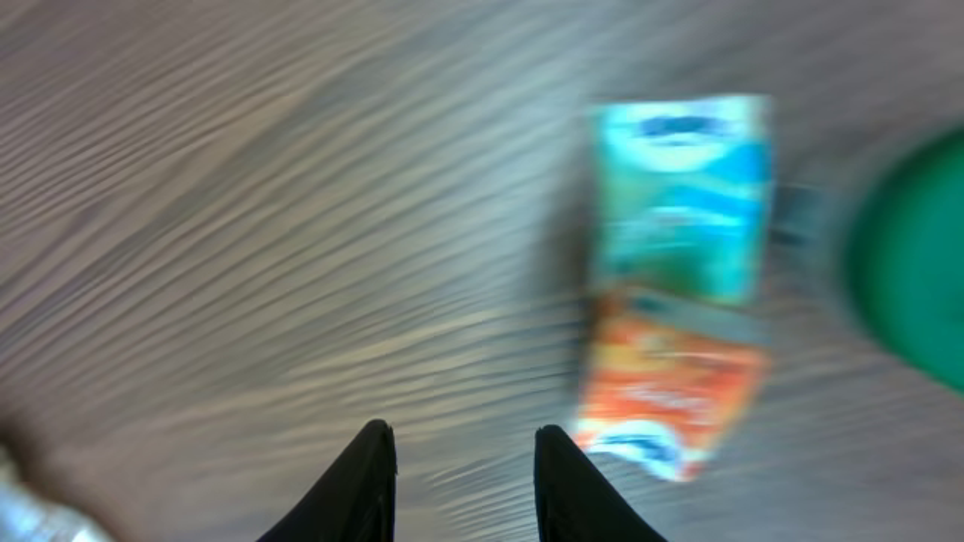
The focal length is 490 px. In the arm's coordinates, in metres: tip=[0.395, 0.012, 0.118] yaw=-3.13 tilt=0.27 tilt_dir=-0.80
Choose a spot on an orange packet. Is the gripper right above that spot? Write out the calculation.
Orange packet: at (678, 356)
Where the gripper would land: (533, 284)
Error right in the picture ≈ 0.053 m
Error up in the picture ≈ -0.011 m
Picture right, in the arm's axes = (cos(yaw), sin(yaw)) = (cos(-3.13), sin(-3.13)) = (-1.000, -0.012)
Picture up, in the arm's axes = (-sin(yaw), cos(yaw)) = (0.012, -1.000)
Move = error right × picture right + error up × picture up = 0.053 × (-1.000, -0.012) + (-0.011) × (0.012, -1.000) = (-0.053, 0.010) m
Target = tip + move = (0.395, 0.012) + (-0.053, 0.010) = (0.342, 0.022) m
Length of the move = √((-0.053)² + 0.010²) = 0.054 m
Lined up (within 0.02 m)? 0.054 ≥ 0.02, so no
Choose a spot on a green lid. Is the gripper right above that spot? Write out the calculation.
Green lid: at (906, 255)
Where the gripper would land: (533, 284)
Error right in the picture ≈ 0.090 m
Error up in the picture ≈ 0.034 m
Picture right, in the arm's axes = (cos(yaw), sin(yaw)) = (cos(-3.13), sin(-3.13)) = (-1.000, -0.012)
Picture up, in the arm's axes = (-sin(yaw), cos(yaw)) = (0.012, -1.000)
Move = error right × picture right + error up × picture up = 0.090 × (-1.000, -0.012) + 0.034 × (0.012, -1.000) = (-0.090, -0.035) m
Target = tip + move = (0.395, 0.012) + (-0.090, -0.035) = (0.305, -0.023) m
Length of the move = √((-0.090)² + (-0.035)²) = 0.097 m
Lined up (within 0.02 m)? 0.097 ≥ 0.02, so no
